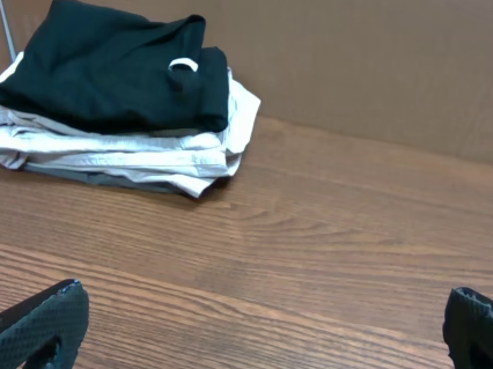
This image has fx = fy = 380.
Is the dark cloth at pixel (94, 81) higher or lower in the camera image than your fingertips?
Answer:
higher
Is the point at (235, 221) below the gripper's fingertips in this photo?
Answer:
no
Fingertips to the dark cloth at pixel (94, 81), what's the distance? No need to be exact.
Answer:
364 millimeters
